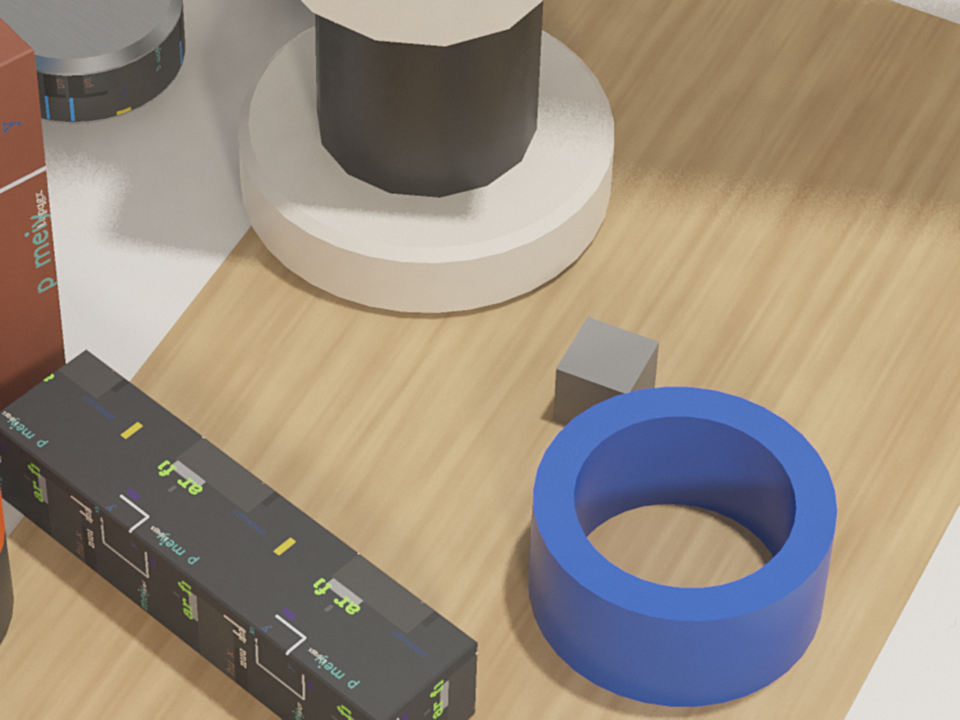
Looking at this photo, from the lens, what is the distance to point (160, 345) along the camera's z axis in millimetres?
1257

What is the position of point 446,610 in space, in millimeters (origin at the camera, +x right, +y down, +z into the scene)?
(-12, 87, 1177)

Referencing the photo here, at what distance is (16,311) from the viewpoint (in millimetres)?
1179

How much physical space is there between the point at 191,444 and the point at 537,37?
0.21 meters

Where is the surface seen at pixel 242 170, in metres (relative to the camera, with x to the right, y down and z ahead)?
(-0.091, -0.072, 1.288)

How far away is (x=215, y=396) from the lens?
124.1cm

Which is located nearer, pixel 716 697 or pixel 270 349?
pixel 716 697

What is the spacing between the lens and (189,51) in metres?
1.37

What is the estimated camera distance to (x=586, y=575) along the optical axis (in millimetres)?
1128

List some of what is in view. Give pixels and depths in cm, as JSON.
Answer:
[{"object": "block", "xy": [602, 368], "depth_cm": 121.6}]

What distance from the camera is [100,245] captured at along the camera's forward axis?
129.2 cm

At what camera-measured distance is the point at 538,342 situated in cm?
126.3

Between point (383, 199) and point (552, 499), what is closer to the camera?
point (552, 499)

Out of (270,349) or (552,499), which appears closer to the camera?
(552,499)

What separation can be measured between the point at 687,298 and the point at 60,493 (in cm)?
26.0

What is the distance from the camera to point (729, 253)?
1296 mm

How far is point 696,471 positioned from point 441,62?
0.17 metres

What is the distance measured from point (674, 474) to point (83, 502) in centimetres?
20.9
